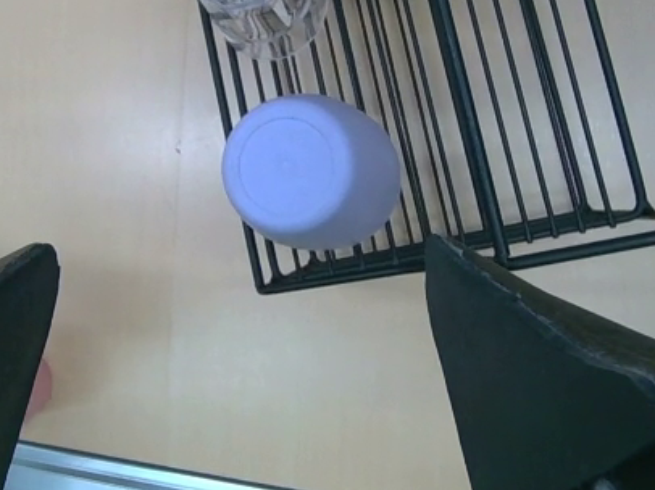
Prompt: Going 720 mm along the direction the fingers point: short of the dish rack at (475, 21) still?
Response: no

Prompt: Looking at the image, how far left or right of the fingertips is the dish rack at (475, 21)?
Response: right by 16.2 cm

